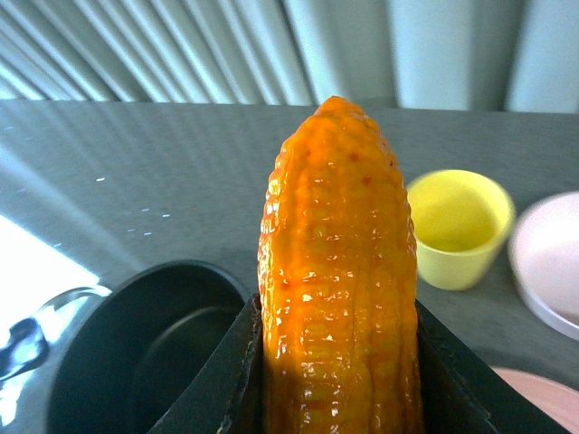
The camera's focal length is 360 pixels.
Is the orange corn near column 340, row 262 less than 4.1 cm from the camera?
no
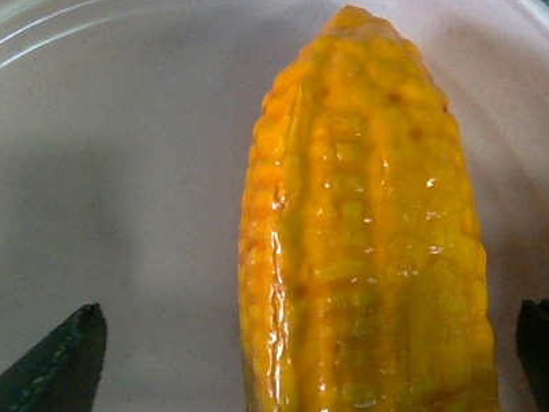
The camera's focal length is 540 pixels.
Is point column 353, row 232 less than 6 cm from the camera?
no
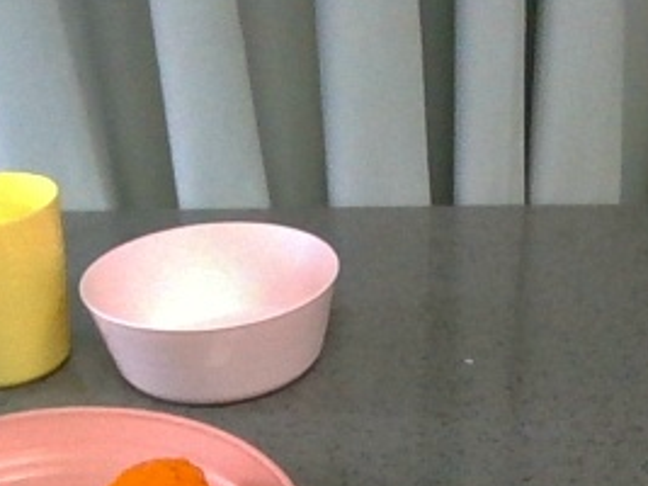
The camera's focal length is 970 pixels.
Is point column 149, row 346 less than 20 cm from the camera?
no
